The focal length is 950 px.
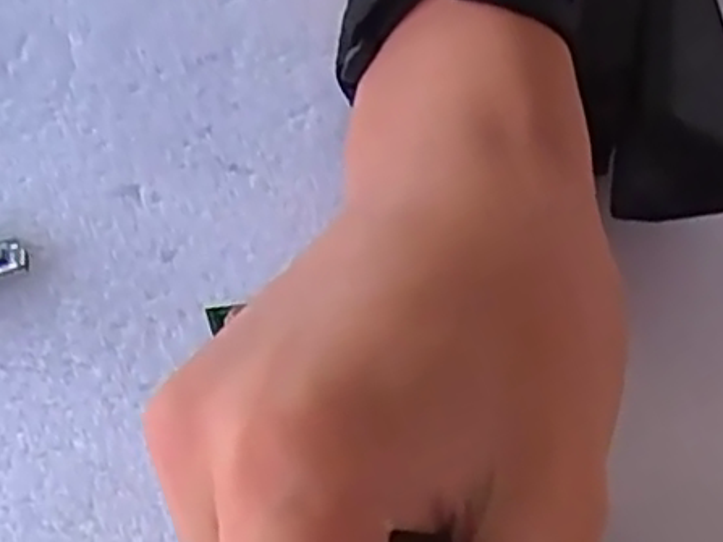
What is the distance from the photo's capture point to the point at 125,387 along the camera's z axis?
21.9 centimetres

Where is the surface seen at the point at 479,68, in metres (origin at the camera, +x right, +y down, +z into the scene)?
(0.023, -0.040, 0.190)

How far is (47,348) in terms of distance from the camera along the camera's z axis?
22.3 cm

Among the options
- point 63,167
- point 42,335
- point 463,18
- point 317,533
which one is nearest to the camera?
point 317,533

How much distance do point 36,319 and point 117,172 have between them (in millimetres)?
45

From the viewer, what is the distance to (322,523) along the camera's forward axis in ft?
0.416

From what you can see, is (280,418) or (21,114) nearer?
(280,418)

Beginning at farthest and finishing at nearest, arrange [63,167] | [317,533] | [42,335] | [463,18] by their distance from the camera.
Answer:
[63,167] → [42,335] → [463,18] → [317,533]

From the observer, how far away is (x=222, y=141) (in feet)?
0.822

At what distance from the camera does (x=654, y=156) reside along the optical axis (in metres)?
0.208

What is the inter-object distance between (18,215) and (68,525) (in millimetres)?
83

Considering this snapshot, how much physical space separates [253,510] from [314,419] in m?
0.015

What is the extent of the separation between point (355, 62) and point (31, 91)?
102mm

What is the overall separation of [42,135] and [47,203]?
0.024 meters

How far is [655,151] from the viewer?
0.207 meters

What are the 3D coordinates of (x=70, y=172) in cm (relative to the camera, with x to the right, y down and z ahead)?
(-7.7, -2.6, 24.9)

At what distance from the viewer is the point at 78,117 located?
10.14 inches

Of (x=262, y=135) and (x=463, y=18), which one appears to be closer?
(x=463, y=18)

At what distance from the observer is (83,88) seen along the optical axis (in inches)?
10.35

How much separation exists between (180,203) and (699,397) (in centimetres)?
13.3

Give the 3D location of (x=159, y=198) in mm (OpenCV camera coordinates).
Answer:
(-52, -19, 243)

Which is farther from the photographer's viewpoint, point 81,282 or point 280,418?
point 81,282

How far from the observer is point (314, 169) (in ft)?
0.808
